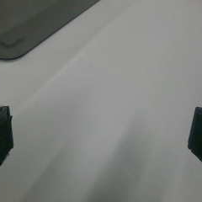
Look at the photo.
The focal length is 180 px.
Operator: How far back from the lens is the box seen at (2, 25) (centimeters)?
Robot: Close to 20.2 cm.
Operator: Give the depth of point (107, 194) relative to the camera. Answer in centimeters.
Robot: Somewhere near 12.6 cm.
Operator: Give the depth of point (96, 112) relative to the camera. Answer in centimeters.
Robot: The depth is 16.2 cm.
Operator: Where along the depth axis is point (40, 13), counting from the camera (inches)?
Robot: Somewhere near 9.0 in.
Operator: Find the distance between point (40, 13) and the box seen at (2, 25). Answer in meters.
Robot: I get 0.051 m.
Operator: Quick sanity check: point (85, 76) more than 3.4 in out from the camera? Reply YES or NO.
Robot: YES.
